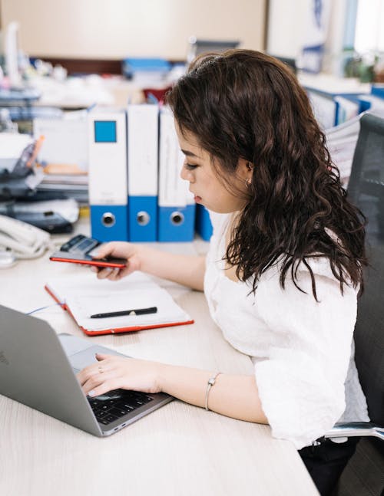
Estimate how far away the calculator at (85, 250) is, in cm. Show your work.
Edges: (51, 255), (126, 266)
Real span across the line of sight ~ 17.0 cm
Span in the image = sqrt((126 - 51)**2 + (266 - 255)**2) = 76 px
Focal length ~ 580 px
Depth = focal length * real span / span in the image = 580 * 17.0 / 76 = 129.7 cm
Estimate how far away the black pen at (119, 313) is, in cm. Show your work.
Edges: (90, 318), (157, 310)
Real span across the line of sight ~ 13.6 cm
Span in the image = sqrt((157 - 90)**2 + (318 - 310)**2) = 67 px
Depth = focal length * real span / span in the image = 580 * 13.6 / 67 = 117.7 cm
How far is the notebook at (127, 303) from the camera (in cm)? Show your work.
Edges: (45, 284), (192, 322)
Real span across the line of sight ~ 32.2 cm
Span in the image = sqrt((192 - 45)**2 + (322 - 284)**2) = 152 px
Depth = focal length * real span / span in the image = 580 * 32.2 / 152 = 122.9 cm
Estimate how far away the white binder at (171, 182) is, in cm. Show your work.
Edges: (168, 108), (167, 242)
Real span across the line of sight ~ 37.3 cm
Span in the image = sqrt((168 - 167)**2 + (242 - 108)**2) = 134 px
Depth = focal length * real span / span in the image = 580 * 37.3 / 134 = 161.4 cm
